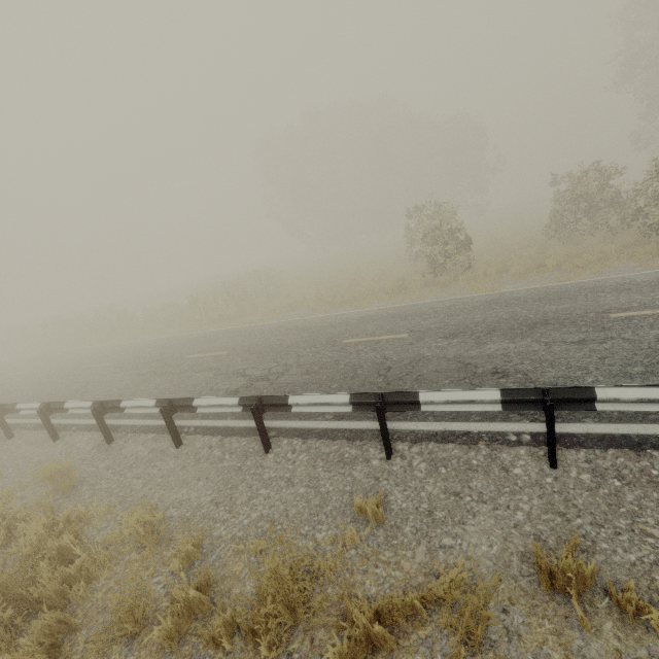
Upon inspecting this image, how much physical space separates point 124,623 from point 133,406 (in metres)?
4.34

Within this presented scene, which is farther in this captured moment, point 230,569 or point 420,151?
point 420,151

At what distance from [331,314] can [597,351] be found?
28.3 feet

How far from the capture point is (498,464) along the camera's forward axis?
4.06 metres

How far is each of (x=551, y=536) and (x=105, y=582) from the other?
483 centimetres

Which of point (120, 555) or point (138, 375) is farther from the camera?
point (138, 375)

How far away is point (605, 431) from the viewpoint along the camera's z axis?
3990 millimetres

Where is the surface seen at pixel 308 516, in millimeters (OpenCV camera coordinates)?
(-257, 2278, 4016)

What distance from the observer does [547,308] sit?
790 centimetres

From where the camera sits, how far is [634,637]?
233cm

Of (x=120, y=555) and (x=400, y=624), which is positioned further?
(x=120, y=555)

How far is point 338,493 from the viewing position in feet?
13.9

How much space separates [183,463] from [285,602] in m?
3.56

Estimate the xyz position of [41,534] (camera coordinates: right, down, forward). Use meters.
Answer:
(-3.75, 2.68, 4.30)

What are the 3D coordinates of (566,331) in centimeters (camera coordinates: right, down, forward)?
(468, 3, 650)

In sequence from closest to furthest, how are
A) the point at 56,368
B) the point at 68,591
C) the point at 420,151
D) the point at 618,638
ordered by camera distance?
the point at 618,638, the point at 68,591, the point at 56,368, the point at 420,151

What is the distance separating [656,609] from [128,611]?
469 centimetres

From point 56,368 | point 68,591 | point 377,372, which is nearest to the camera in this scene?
point 68,591

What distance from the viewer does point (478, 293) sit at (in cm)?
1115

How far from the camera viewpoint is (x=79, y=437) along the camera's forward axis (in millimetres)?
7703

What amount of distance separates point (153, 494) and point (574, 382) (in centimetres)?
664
